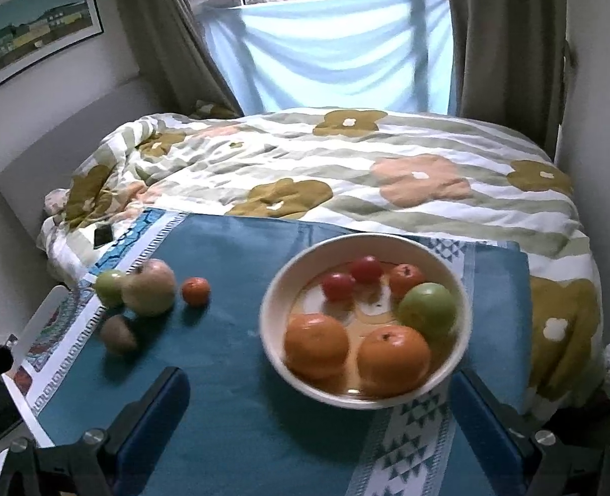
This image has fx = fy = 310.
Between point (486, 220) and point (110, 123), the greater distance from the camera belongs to point (110, 123).
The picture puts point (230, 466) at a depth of 8.4 inches.
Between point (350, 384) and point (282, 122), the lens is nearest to point (350, 384).
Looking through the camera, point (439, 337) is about 9.4 inches away.
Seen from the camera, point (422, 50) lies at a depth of 46.6 inches.
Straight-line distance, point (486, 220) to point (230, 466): 27.9 inches.
